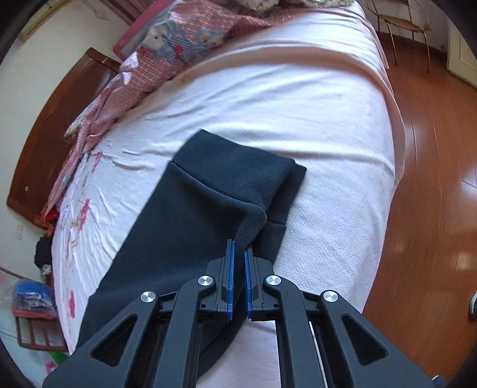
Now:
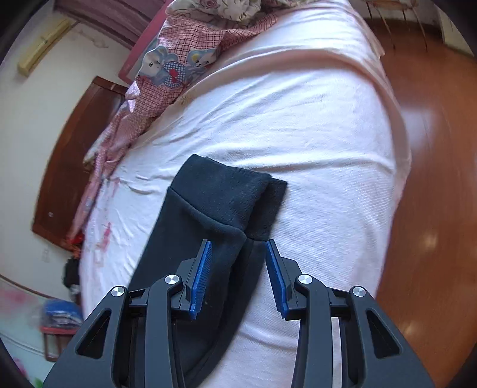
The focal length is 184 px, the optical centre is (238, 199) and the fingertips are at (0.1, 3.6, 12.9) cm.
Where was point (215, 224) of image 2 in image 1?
[233, 201]
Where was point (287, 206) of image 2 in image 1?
[305, 191]
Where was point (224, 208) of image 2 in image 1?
[243, 187]
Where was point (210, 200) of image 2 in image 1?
[225, 177]
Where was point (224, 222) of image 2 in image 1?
[245, 200]
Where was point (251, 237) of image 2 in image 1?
[270, 218]
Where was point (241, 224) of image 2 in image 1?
[264, 204]
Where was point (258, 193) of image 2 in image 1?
[283, 176]
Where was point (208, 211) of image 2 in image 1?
[223, 189]
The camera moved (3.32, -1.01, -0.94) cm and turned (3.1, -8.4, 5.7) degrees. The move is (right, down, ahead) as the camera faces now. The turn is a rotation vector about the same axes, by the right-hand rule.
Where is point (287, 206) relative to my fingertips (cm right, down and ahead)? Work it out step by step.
Match in image 1: (305, 191)
Lens distortion: small
With the camera's turn undone = (305, 191) rotated by (-3.1, 8.4, -5.7) degrees = (337, 192)
Parallax in x = 337 - 287 = 50 px
Pixels from centre = 337 - 238 = 99 px
Depth = (focal length * move right - pixels from centre * move ahead) / parallax = (184 * 3.32 - 99 * (-0.94)) / 50 = (610.88 - (-93.06)) / 50 = 703.94 / 50 = 14.1 cm
Right of the camera = (x - centre x) * depth / focal length = (287 - 238) * 14.1 / 184 = 3.8 cm
Down from the camera = (y - centre y) * depth / focal length = (206 - 199) * 14.1 / 184 = 0.5 cm
Offset = (right, down, depth) - fingertips = (3.8, 0.5, 14.1) - (0.1, 3.6, 12.9) = (3.7, -3.1, 1.2) cm
Between the fingers? no
